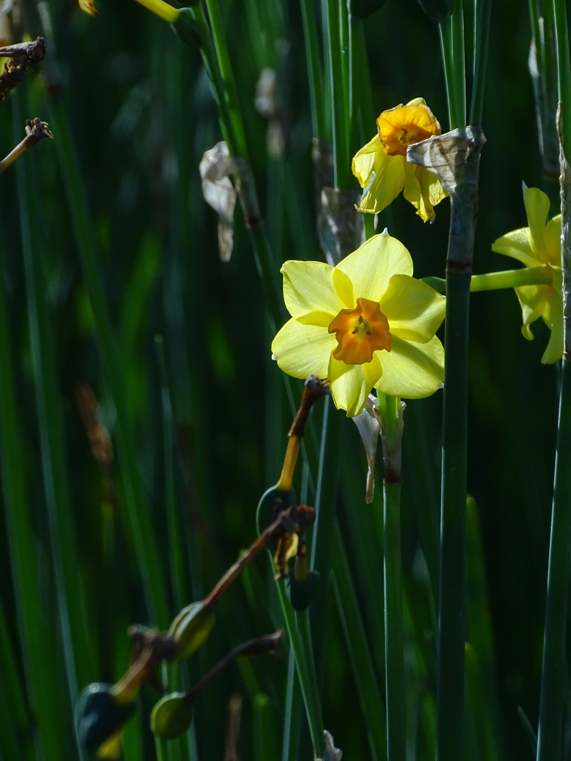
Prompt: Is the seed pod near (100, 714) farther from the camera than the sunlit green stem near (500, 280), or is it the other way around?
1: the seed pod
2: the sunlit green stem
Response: 2: the sunlit green stem

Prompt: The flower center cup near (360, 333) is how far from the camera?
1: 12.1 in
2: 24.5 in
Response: 1: 12.1 in

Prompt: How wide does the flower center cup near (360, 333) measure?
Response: 0.6 in

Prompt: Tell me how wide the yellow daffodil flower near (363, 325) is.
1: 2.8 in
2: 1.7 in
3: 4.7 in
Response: 2: 1.7 in

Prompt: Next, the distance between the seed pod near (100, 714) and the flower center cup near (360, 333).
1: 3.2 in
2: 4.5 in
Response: 2: 4.5 in

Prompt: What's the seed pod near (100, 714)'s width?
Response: 0.4 in

